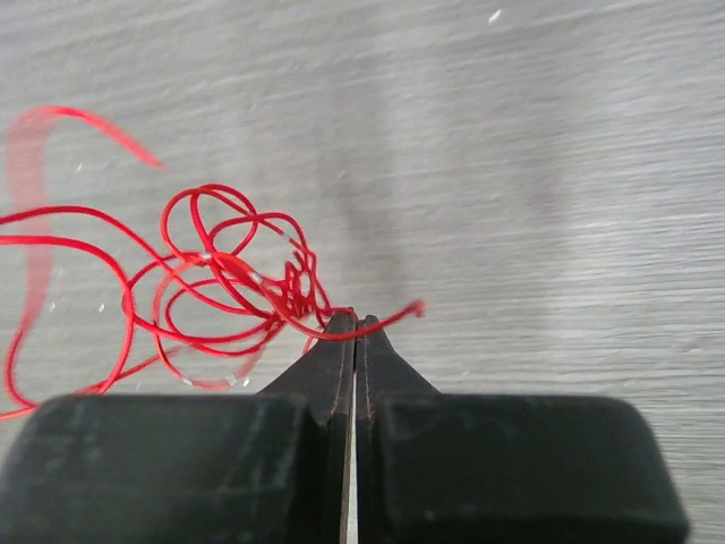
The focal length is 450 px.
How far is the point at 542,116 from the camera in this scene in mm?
184

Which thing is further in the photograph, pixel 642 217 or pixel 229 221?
pixel 229 221

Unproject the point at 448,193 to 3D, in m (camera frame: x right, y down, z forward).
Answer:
(0.037, -0.035, 0.198)

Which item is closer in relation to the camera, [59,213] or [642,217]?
[642,217]

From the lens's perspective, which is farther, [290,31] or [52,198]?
[52,198]

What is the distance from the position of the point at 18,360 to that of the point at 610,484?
1.102 feet

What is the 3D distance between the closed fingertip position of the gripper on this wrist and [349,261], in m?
0.07

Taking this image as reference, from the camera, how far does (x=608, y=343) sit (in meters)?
0.20

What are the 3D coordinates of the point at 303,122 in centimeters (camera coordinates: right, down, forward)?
(-2.8, -6.9, 20.5)

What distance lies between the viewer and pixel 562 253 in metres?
0.19

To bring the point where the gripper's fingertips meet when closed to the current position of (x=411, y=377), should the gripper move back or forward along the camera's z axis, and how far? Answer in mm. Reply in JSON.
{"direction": "back", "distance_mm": 58}

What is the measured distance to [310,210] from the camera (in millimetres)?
213

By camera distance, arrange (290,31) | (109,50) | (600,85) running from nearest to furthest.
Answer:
(600,85) < (290,31) < (109,50)

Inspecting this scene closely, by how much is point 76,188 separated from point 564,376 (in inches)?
10.54

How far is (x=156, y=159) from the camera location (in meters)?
0.23

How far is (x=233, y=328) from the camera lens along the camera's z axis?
234 mm

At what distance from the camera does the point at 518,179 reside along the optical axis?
190 mm

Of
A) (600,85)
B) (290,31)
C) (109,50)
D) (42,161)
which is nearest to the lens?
(600,85)

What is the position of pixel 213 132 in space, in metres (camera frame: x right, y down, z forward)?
(-0.074, -0.068, 0.216)

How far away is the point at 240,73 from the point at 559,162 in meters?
0.15

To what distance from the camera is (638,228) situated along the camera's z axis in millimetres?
184

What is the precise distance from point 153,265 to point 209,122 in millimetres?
80

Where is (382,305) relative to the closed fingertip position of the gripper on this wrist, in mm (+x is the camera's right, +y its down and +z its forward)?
(12, -2, 65)

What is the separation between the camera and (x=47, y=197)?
9.60 inches

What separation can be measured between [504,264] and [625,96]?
8.2 centimetres

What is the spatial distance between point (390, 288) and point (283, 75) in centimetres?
11.0

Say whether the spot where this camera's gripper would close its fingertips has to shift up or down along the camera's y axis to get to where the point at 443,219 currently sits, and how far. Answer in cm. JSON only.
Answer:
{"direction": "up", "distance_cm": 4.2}
